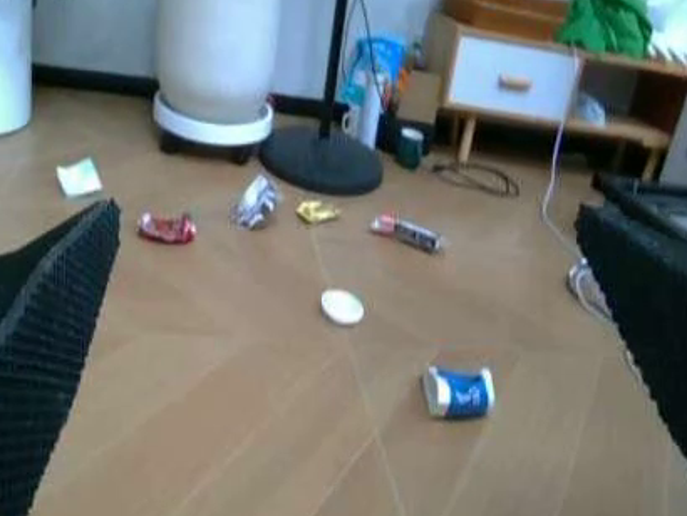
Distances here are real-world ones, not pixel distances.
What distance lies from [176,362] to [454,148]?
1.562 meters

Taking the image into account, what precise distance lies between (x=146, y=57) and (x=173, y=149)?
523 millimetres

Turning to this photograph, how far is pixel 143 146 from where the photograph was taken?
169.2 centimetres

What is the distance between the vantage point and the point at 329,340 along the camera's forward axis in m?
1.125

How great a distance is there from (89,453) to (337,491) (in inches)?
14.78

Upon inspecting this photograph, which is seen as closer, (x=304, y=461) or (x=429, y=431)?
(x=304, y=461)

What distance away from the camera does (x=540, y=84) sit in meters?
2.035

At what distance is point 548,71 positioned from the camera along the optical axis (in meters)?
2.022

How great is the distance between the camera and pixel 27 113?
1.641m

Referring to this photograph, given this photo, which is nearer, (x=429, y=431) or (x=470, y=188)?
(x=429, y=431)

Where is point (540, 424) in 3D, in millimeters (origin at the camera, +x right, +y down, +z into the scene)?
(363, 231, 1068)

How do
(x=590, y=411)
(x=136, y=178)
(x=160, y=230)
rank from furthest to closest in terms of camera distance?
(x=136, y=178) → (x=160, y=230) → (x=590, y=411)

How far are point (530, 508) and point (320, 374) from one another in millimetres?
385

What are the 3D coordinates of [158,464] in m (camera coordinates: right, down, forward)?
(-0.279, 0.233, 0.809)

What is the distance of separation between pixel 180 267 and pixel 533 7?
1.475 meters

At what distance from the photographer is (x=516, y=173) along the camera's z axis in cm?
215.8

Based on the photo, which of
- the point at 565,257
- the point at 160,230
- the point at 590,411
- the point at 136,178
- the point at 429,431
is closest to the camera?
the point at 429,431

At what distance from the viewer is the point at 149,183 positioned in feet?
4.941

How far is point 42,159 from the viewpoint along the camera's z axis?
4.875 ft

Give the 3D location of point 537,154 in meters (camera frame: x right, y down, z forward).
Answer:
(0.822, -0.335, 2.396)

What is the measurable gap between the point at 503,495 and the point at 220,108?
3.733ft

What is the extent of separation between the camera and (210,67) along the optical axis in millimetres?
1570

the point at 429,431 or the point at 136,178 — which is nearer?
the point at 429,431
